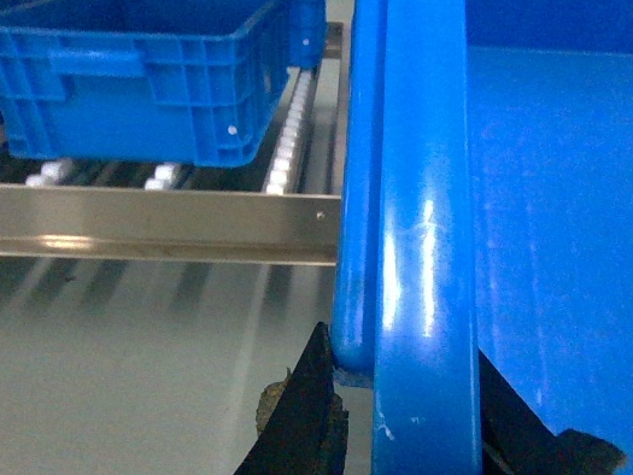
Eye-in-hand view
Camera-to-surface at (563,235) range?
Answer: about 24.2 cm
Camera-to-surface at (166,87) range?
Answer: about 57.5 cm
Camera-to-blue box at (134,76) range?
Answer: about 57.1 cm
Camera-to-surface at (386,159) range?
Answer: about 8.4 cm
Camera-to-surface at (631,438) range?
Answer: about 19.9 cm
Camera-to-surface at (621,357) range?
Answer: about 21.6 cm
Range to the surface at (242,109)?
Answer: about 61.6 cm
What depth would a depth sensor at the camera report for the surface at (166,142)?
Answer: about 62.7 cm
